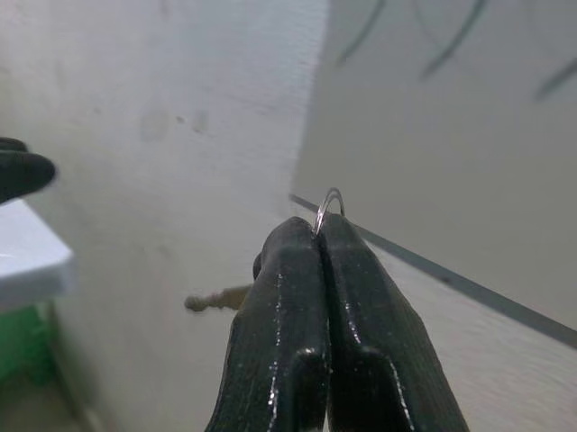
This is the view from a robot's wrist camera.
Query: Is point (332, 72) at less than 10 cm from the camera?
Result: no
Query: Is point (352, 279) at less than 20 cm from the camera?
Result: yes
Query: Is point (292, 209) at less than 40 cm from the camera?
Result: yes
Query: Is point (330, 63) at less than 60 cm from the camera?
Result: yes
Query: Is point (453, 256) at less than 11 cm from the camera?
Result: no
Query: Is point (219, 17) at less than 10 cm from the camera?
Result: no
